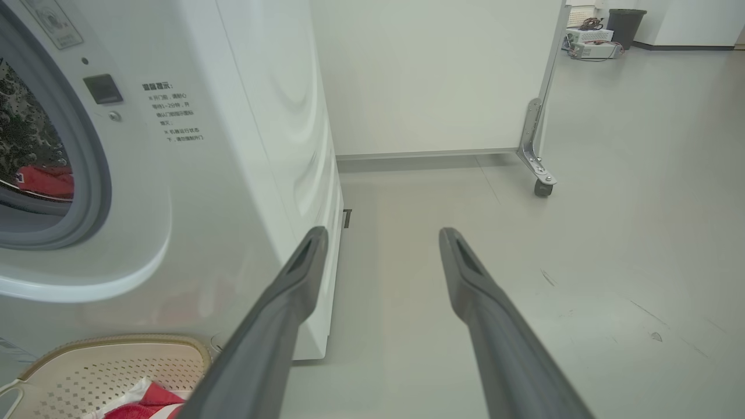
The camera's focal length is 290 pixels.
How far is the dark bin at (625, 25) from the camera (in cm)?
214.2
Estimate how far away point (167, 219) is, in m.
0.273
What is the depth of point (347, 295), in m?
0.574
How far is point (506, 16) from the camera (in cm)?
63.4
